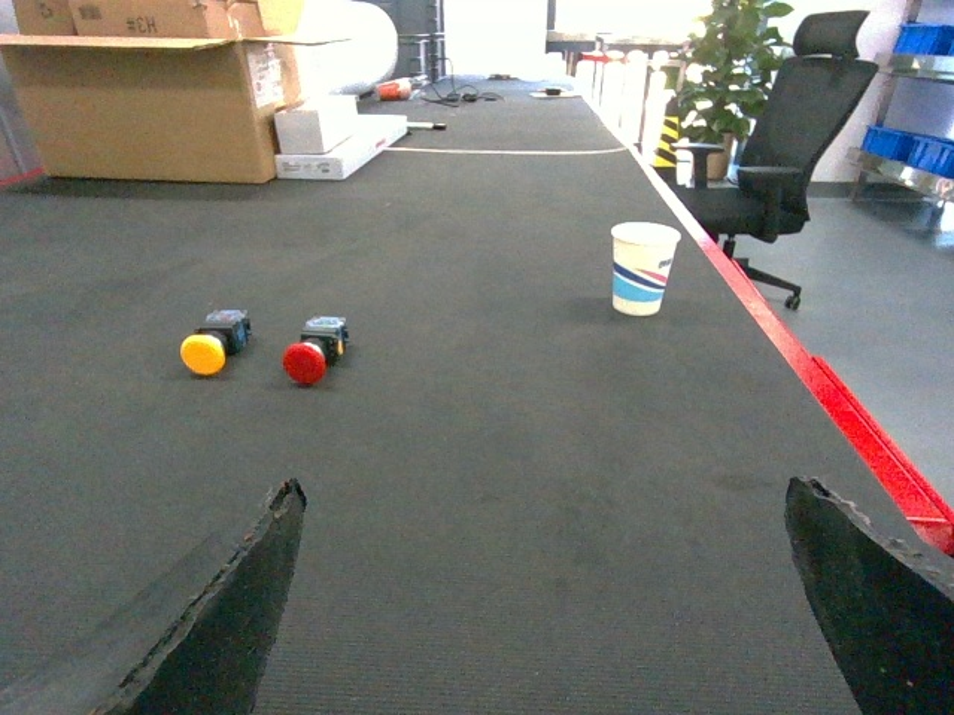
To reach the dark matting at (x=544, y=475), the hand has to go right.
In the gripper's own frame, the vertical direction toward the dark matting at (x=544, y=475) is down.
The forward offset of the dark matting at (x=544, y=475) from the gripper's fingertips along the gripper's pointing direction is 26.8cm.
